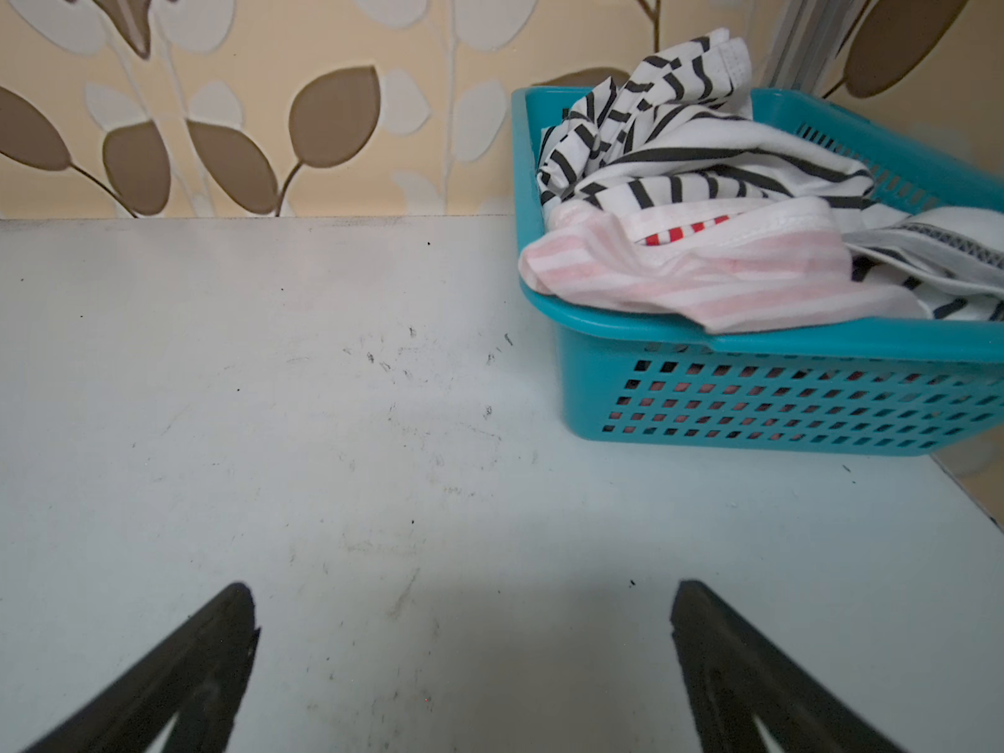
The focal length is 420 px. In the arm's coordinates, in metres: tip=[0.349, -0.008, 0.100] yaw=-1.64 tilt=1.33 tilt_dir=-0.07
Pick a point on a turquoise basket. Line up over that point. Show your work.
Turquoise basket: pixel (869, 385)
Spot straight below the gripper: (453, 715)
Offset right in the picture ≈ 0.171 m
Offset up in the picture ≈ 0.088 m
Picture right, in the arm's axes = (cos(yaw), sin(yaw)) = (cos(-1.64), sin(-1.64)) = (-0.069, -0.998)
Picture up, in the arm's axes = (-sin(yaw), cos(yaw)) = (0.998, -0.069)
Move = offset right × picture right + offset up × picture up = 0.171 × (-0.069, -0.998) + 0.088 × (0.998, -0.069) = (0.076, -0.177) m
New position = tip + move = (0.349, -0.008) + (0.076, -0.177) = (0.425, -0.185) m
Length of the move = √(0.076² + (-0.177)²) = 0.193 m
Lined up already (within 0.02 m)? 0.193 ≥ 0.02, so no
